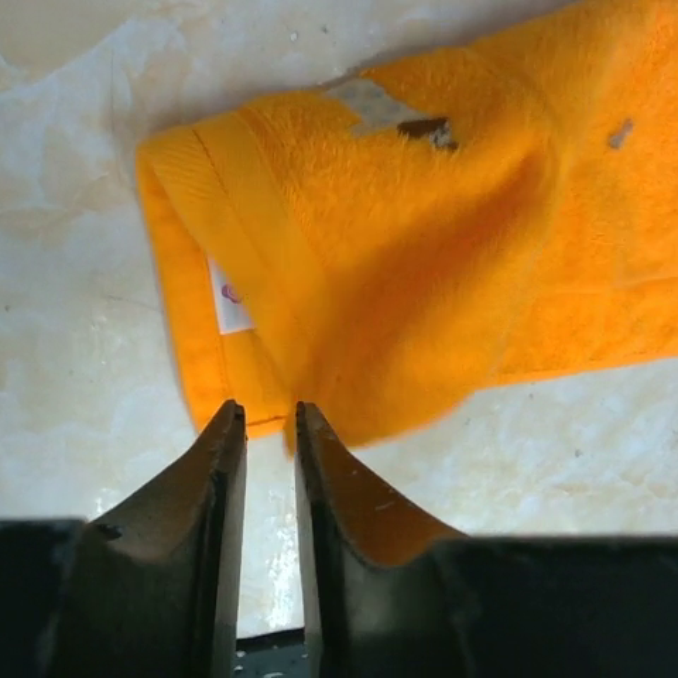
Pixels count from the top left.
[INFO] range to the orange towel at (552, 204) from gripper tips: 108 mm
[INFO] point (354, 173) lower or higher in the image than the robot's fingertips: Higher
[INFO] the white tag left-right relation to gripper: Left
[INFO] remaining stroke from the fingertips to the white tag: 56 mm
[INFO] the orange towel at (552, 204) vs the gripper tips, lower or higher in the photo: Higher
